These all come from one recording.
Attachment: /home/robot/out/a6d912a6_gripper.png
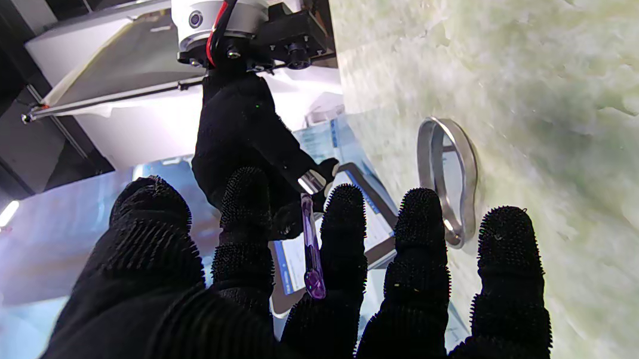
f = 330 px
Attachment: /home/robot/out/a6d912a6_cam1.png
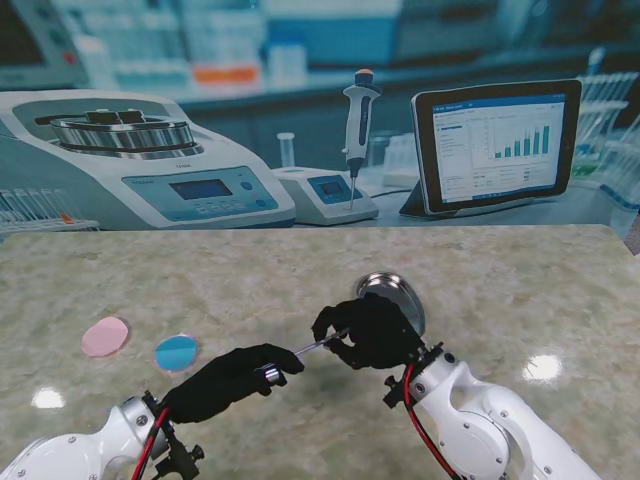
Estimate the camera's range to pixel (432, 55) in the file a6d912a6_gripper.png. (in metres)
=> 0.423m
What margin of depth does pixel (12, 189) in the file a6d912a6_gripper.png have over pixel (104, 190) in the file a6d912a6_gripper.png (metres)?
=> 0.957m
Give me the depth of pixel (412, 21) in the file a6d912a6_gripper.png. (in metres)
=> 0.452m
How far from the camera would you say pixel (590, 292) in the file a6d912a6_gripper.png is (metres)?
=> 0.269m
